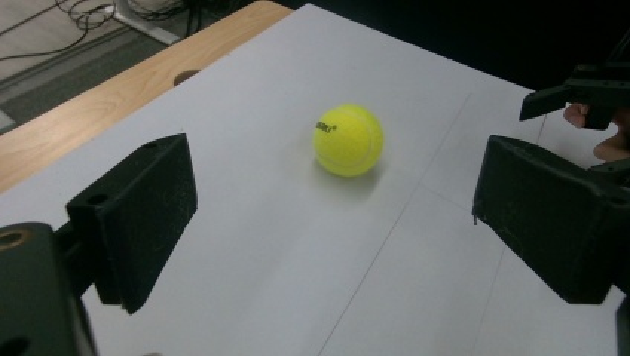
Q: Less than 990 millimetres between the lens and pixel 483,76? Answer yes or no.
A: yes
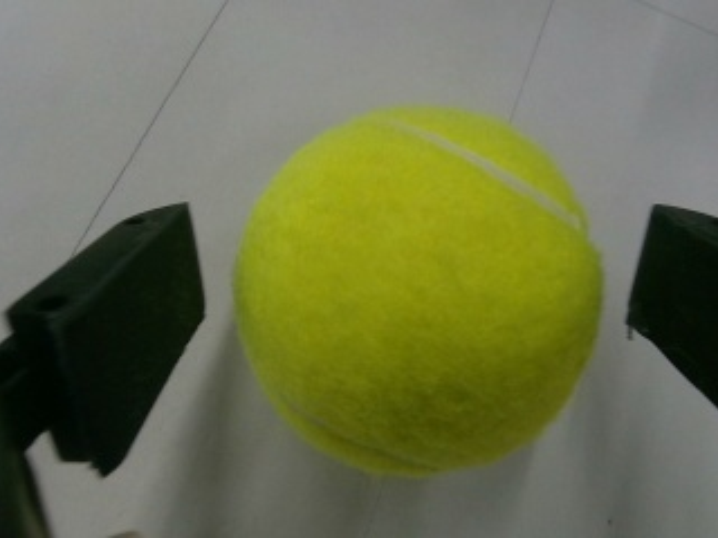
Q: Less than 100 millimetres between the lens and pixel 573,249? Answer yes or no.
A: yes
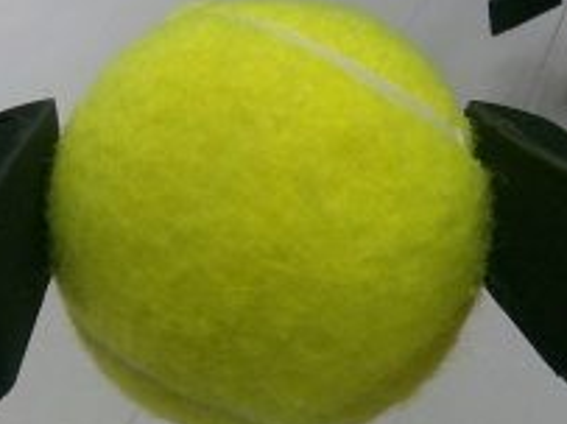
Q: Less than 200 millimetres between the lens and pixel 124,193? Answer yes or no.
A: yes
